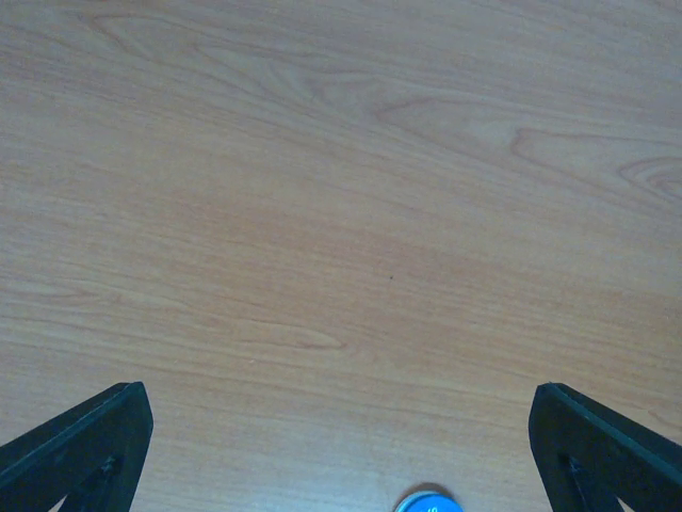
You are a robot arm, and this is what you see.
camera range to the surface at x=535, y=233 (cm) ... 30.7
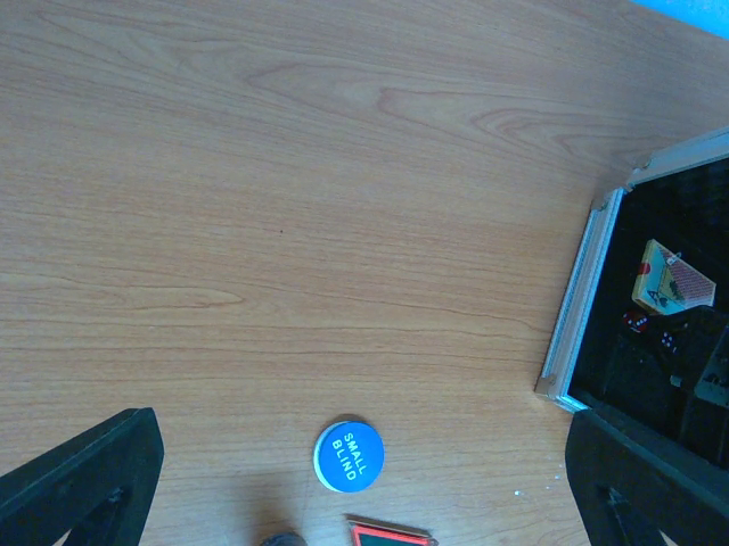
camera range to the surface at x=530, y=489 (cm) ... 35.9
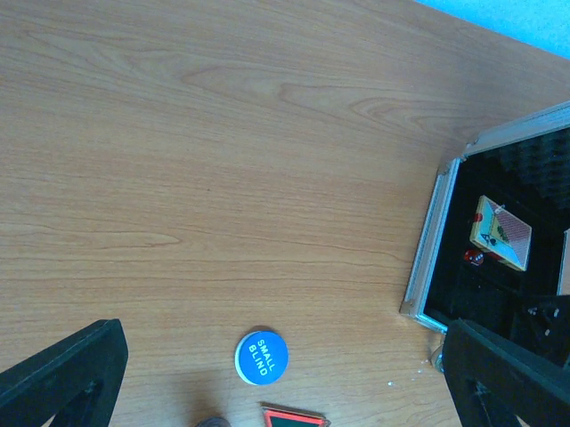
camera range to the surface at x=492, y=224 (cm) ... 43.9
